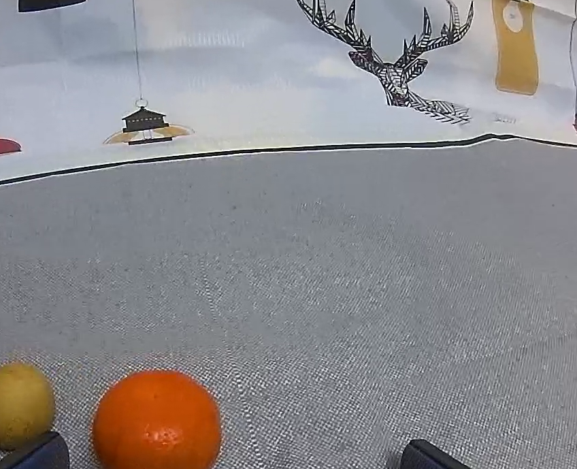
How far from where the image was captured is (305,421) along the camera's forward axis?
0.151 meters

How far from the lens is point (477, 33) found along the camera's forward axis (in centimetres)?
47.1

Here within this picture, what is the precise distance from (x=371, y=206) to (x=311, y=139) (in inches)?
3.98

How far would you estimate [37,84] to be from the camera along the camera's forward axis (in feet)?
1.213

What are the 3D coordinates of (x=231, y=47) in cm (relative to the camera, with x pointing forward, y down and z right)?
(41.4, -16.2, -4.5)

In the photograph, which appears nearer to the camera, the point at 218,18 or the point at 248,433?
the point at 248,433

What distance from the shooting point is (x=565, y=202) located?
1.056ft

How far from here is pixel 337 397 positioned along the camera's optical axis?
6.36 inches

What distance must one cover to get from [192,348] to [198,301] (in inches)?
1.09

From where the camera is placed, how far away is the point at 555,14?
491 mm

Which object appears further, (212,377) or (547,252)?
(547,252)

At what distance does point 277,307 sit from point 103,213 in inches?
4.62

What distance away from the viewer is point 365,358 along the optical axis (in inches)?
7.04

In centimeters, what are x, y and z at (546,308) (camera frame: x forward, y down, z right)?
(21.6, 3.0, 12.2)

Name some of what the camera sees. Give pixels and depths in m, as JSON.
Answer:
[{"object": "printed cloth", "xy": [214, 56], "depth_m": 0.411}]

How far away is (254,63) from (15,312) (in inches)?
12.06

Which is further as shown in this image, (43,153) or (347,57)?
(347,57)

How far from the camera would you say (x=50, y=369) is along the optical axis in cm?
16.1
